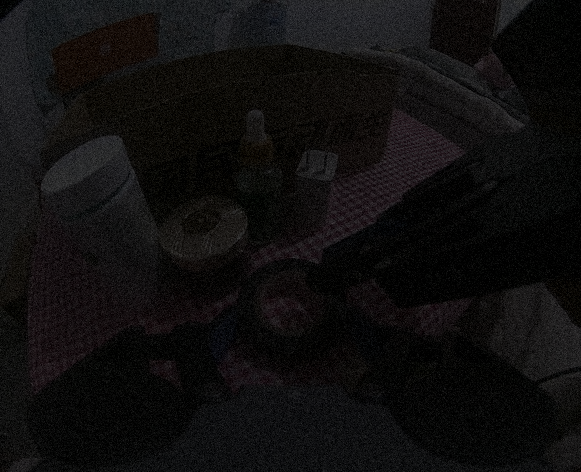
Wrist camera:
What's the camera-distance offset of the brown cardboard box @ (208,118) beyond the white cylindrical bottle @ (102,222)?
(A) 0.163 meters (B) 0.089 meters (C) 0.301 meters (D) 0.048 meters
D
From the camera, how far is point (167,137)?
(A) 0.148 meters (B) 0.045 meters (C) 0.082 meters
A
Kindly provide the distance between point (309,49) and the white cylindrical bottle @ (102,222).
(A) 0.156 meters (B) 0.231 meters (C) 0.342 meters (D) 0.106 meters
C
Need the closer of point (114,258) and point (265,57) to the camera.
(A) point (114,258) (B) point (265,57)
A
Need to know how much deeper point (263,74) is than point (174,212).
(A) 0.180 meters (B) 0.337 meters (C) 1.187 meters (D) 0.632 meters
A
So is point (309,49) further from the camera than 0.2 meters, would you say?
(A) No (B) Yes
B
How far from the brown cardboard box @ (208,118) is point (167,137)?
0.029 meters
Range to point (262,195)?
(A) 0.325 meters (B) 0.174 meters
B
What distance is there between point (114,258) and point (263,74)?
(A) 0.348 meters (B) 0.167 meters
A
